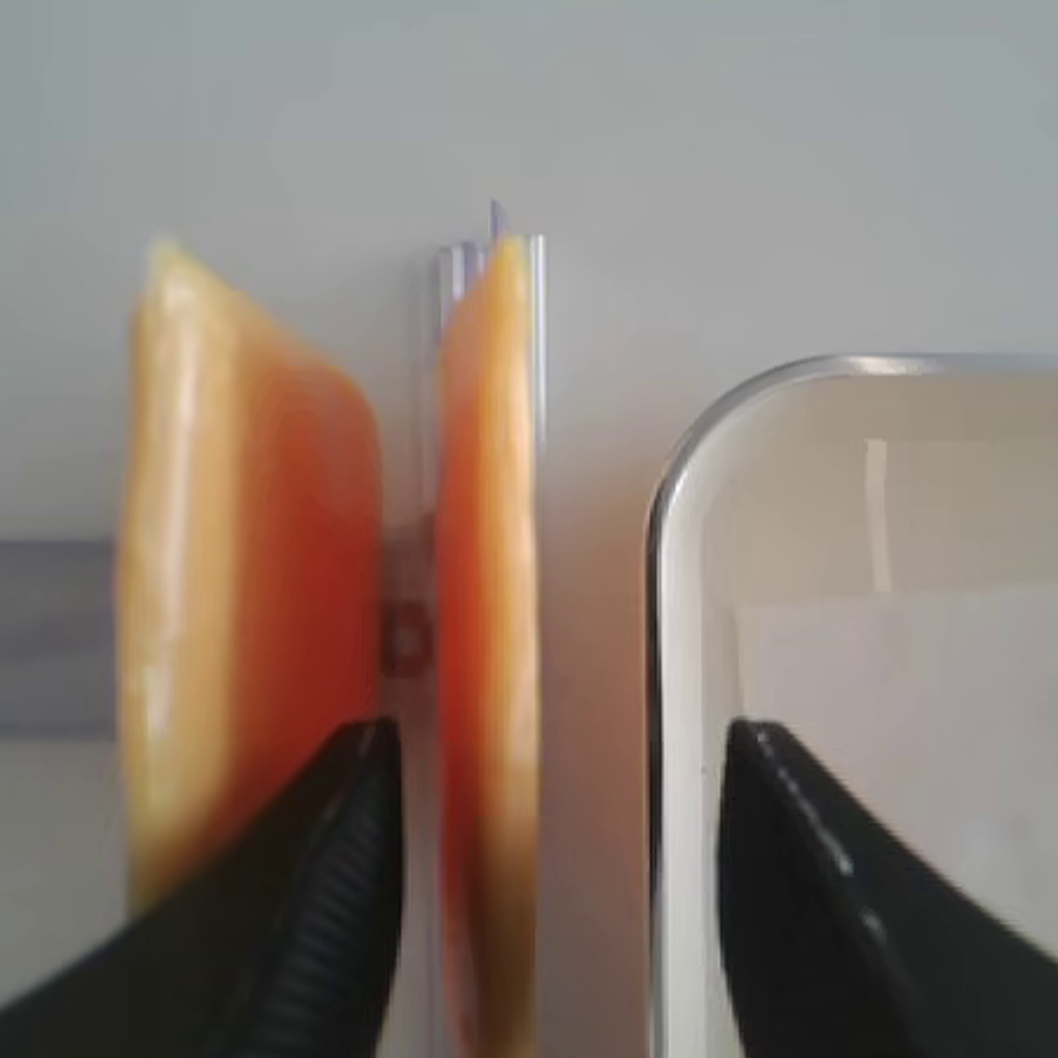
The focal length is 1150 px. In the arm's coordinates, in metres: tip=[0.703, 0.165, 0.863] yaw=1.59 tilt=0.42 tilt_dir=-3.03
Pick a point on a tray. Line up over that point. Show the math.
Tray: at (672, 693)
Going straight down, the gripper lands at: (561, 766)
Error right in the picture: about 0.016 m
Error up in the picture: about -0.001 m
Picture right, in the arm's axes = (cos(yaw), sin(yaw)) = (cos(1.59), sin(1.59)) = (-0.019, 1.000)
Picture up, in the arm's axes = (-sin(yaw), cos(yaw)) = (-1.000, -0.019)
Move = error right * picture right + error up * picture up = 0.016 * (-0.019, 1.000) + (-0.001) * (-1.000, -0.019) = (0.001, 0.016) m
Goal = tip + move = (0.703, 0.165) + (0.001, 0.016) = (0.704, 0.181) m
Distance to move = sqrt(0.001^2 + 0.016^2) = 0.016 m
Lined up before the move (within 0.02 m)? 0.016 < 0.02, so yes
